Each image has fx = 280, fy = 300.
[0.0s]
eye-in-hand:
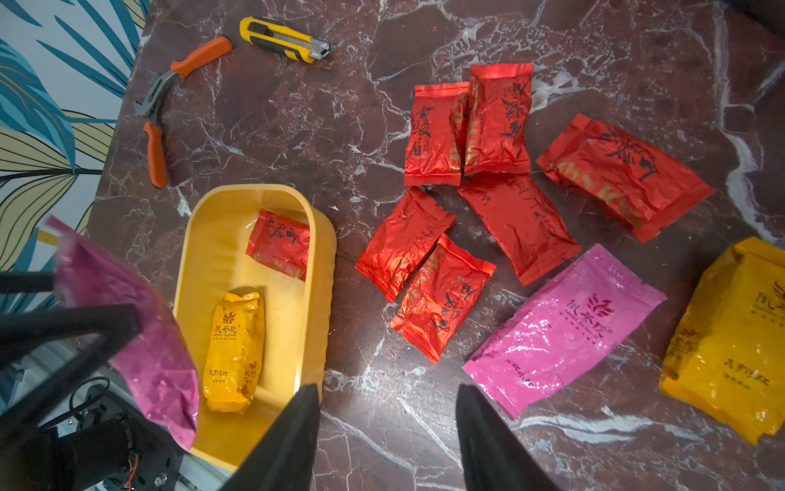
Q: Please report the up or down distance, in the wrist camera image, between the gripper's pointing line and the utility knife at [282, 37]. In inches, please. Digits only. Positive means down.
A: -5.9
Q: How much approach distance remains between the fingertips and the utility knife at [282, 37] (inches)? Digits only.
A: 14.4
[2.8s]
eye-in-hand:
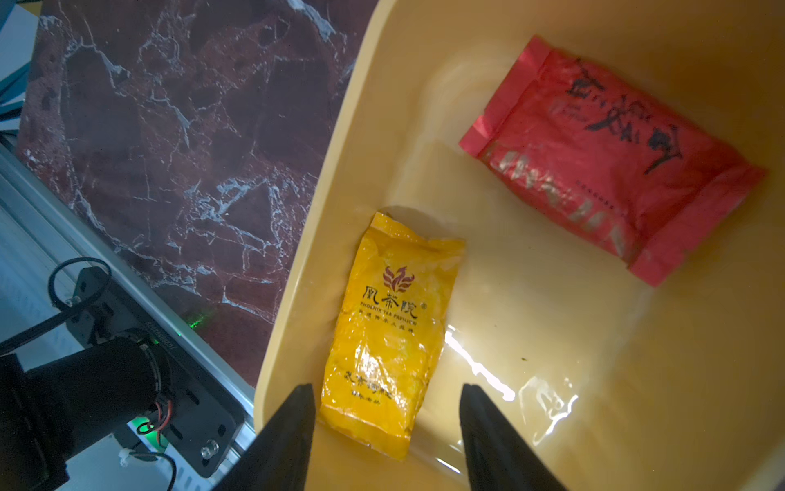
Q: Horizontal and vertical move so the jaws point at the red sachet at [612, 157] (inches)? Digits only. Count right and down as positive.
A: 3.4, -2.7
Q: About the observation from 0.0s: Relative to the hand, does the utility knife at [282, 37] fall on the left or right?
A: left
